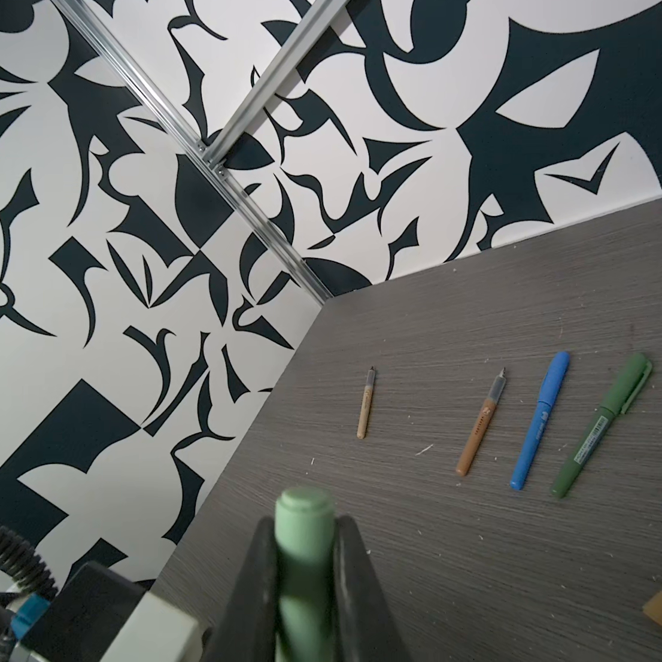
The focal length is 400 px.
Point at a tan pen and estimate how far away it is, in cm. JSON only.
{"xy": [500, 381], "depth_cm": 43.2}
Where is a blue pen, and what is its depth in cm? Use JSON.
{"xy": [559, 364], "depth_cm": 39.1}
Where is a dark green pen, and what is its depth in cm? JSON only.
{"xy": [631, 379], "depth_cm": 33.4}
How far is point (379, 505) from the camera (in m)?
0.443
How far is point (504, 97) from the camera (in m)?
0.513
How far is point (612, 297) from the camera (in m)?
0.415
